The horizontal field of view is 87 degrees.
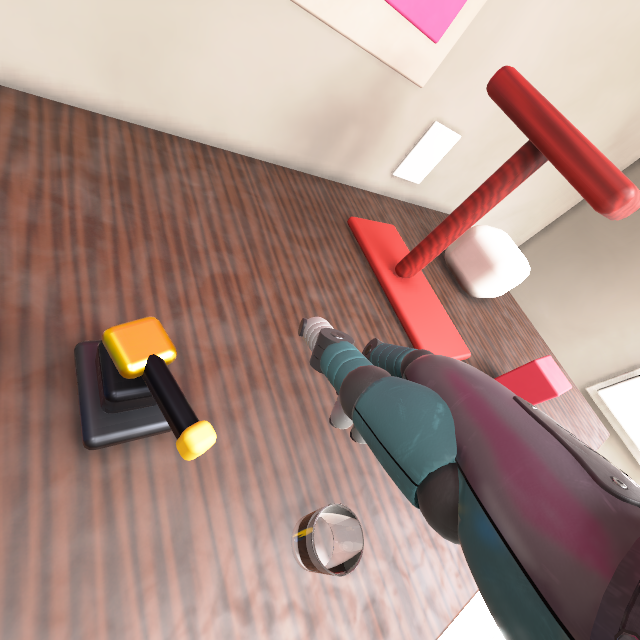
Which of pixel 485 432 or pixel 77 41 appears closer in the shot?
pixel 485 432

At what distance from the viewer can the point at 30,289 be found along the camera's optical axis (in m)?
0.394

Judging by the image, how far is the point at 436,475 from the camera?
88mm

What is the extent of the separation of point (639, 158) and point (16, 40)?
2.258 meters

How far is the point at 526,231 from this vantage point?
1845 mm

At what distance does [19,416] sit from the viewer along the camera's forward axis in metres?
0.328

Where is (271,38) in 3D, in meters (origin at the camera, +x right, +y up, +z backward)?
(-0.088, 0.512, -0.612)

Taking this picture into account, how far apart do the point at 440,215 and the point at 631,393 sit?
4.251ft

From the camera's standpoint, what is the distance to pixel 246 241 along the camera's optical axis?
63.6cm

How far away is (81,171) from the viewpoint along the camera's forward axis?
521mm

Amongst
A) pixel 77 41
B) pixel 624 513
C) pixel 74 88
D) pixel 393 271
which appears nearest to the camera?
pixel 624 513

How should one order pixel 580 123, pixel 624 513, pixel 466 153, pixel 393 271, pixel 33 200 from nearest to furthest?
1. pixel 624 513
2. pixel 33 200
3. pixel 393 271
4. pixel 466 153
5. pixel 580 123

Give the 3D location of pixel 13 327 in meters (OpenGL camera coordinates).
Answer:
(-0.332, -0.008, -0.365)

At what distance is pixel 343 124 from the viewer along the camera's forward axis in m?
0.825

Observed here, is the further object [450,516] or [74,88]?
[74,88]

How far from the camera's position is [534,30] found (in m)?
0.796

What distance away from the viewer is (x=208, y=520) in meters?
0.365

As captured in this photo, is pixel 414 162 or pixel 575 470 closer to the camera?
pixel 575 470

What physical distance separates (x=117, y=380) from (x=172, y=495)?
0.141 m

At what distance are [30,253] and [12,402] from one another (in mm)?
192

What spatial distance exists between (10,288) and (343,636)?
1.779ft

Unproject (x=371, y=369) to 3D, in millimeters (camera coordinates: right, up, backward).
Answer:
(19, -18, -126)
